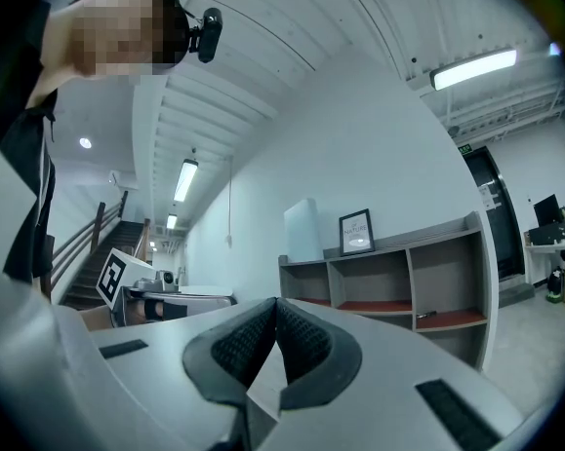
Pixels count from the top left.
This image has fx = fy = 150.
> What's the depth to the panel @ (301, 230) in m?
0.78
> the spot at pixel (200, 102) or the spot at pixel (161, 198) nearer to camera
spot at pixel (200, 102)
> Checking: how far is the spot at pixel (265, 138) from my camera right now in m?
1.39
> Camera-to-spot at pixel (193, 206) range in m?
3.33
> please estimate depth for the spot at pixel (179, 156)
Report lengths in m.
1.82
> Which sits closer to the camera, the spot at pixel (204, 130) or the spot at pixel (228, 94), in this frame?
spot at pixel (228, 94)
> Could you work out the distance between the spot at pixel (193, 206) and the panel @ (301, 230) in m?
3.48
